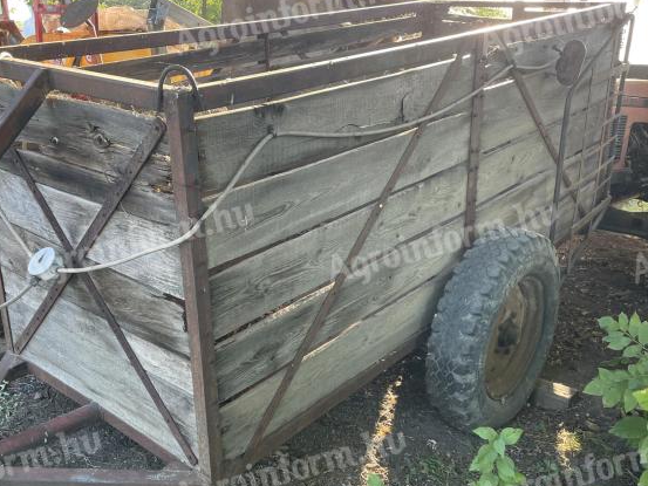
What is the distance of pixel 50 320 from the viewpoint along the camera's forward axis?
2.48 metres

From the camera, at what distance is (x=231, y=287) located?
6.18 ft

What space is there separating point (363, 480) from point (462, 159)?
1.37m

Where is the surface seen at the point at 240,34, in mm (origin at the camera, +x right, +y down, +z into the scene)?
(-427, -1068, 3439)

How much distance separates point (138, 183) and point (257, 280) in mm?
437

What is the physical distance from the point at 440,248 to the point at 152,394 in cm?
133

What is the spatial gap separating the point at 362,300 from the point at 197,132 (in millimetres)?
1051

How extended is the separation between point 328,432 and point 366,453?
0.67 feet

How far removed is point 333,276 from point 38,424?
139cm

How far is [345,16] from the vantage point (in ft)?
12.9

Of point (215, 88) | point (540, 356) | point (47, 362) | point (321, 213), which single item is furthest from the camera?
point (540, 356)

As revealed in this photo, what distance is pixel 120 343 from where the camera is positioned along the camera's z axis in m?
2.17

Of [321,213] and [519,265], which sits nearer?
[321,213]

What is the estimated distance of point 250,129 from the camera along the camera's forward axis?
1.80 m

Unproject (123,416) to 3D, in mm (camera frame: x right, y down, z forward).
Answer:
(-715, 618, 2374)

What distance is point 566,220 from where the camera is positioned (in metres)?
3.93

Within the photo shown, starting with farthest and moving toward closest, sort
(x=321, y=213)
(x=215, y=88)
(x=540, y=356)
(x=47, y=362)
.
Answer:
(x=540, y=356) → (x=47, y=362) → (x=321, y=213) → (x=215, y=88)

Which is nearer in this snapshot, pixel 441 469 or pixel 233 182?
pixel 233 182

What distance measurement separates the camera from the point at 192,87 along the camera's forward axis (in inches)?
64.5

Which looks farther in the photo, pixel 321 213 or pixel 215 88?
pixel 321 213

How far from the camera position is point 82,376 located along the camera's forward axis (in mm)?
2486

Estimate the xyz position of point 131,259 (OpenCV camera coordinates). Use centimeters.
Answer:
(-55, 5, 191)

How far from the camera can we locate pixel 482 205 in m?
3.06
